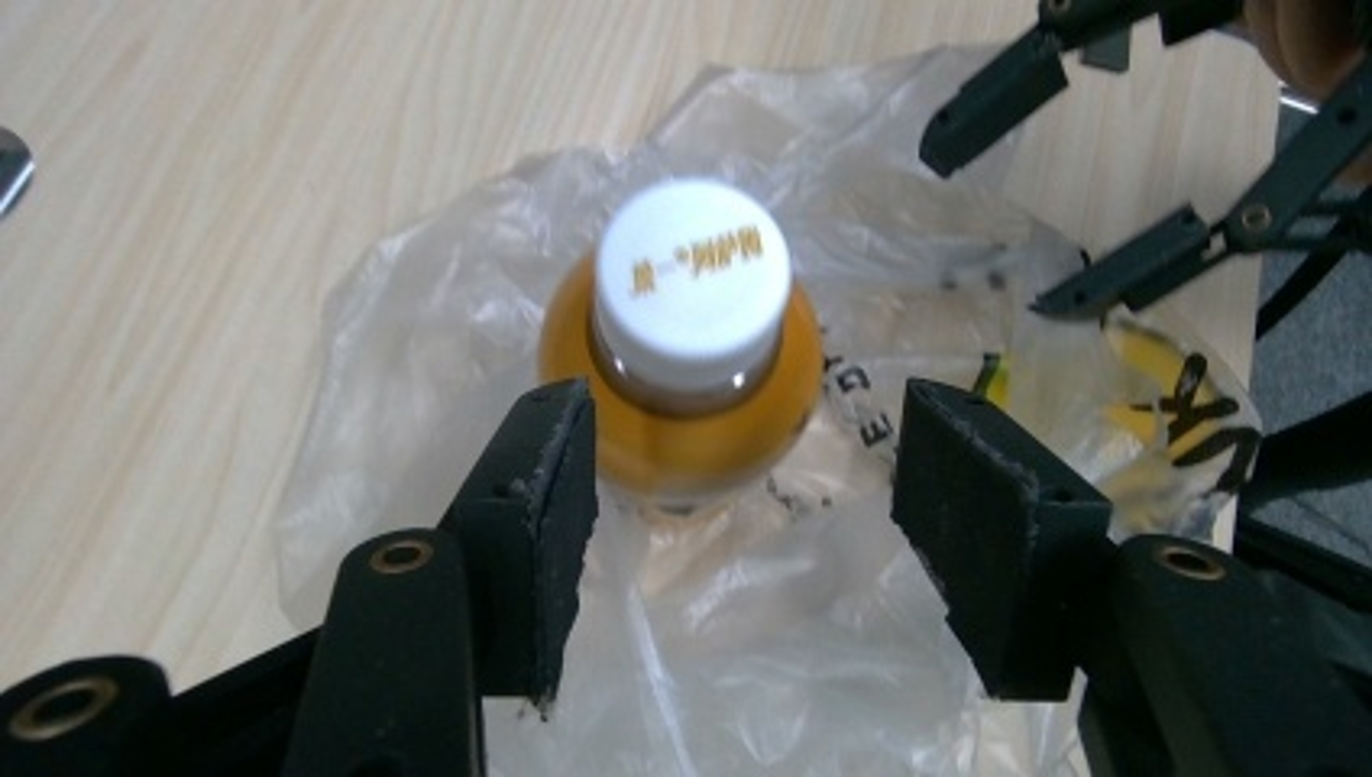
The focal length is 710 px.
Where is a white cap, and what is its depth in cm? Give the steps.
Pixel: (694, 257)
Edges: (694, 179), (694, 390)
Apparent size = 390 - 179 = 211 px
Real size ~ 3.2 cm
Distance from the camera = focal length * real size / apparent size = 710 * 3.2 / 211 = 10.8 cm
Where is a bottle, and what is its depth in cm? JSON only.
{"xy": [677, 318], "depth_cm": 10.2}
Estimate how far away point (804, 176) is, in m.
0.26
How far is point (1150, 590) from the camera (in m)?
0.06
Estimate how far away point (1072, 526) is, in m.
0.07
